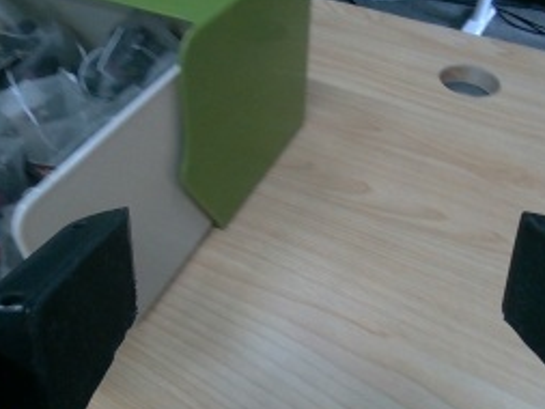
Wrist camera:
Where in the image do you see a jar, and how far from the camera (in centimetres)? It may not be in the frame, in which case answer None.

None

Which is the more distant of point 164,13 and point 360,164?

point 360,164

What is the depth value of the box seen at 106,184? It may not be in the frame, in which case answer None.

17.5 cm

